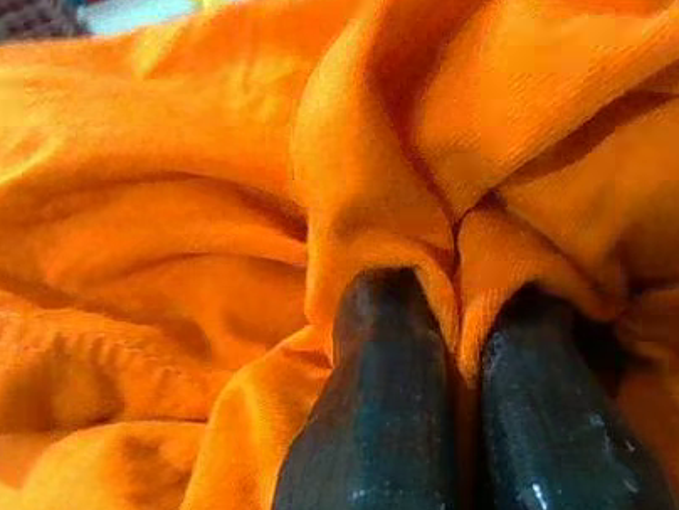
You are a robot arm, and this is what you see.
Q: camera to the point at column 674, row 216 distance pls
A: about 7.8 centimetres
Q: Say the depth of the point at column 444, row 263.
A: about 8.5 centimetres
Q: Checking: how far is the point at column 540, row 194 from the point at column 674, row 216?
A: about 1.6 centimetres
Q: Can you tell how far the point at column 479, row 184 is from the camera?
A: about 8.3 centimetres
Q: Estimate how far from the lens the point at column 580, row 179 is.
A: about 7.9 centimetres
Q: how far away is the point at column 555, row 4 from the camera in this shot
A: about 7.7 centimetres
